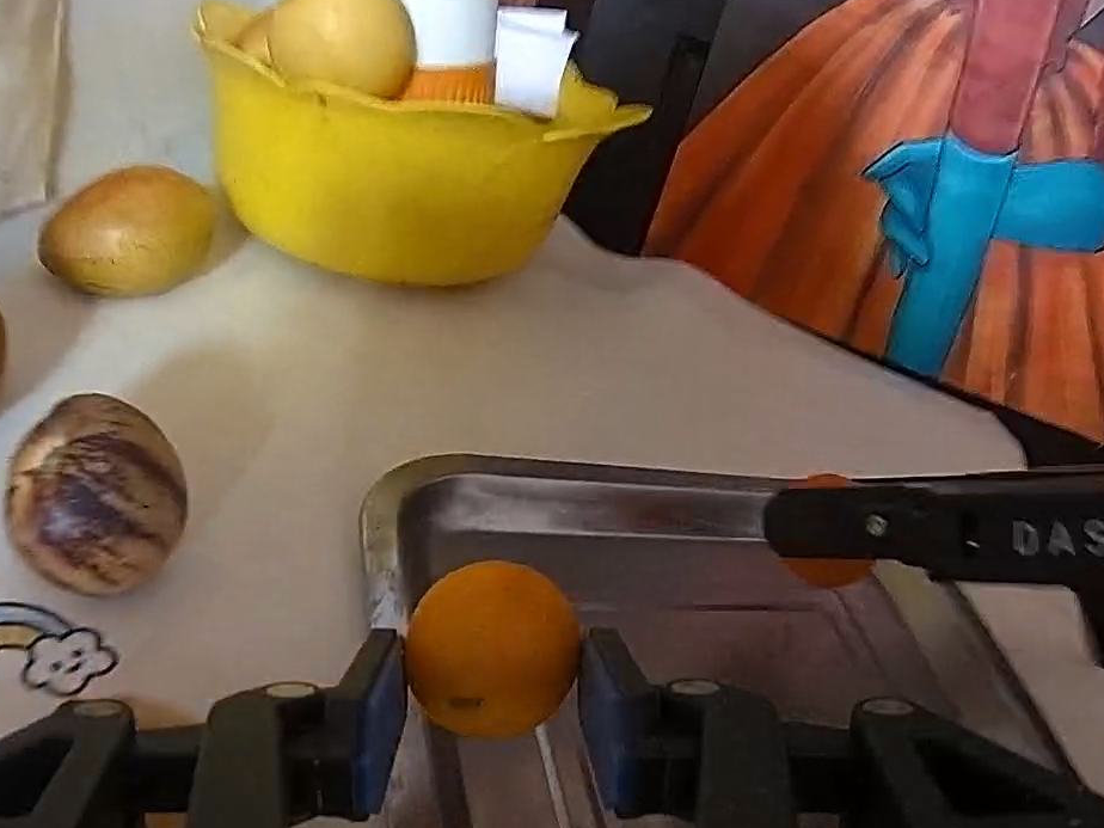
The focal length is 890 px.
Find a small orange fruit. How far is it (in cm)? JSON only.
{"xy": [492, 649], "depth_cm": 15.3}
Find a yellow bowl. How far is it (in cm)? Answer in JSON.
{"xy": [398, 183], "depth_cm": 34.5}
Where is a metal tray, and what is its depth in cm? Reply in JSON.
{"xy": [602, 501], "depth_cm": 29.0}
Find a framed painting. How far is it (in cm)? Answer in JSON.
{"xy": [1019, 28], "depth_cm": 59.2}
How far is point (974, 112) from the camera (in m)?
0.64
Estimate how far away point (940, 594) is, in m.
0.28
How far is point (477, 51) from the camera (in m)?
0.37
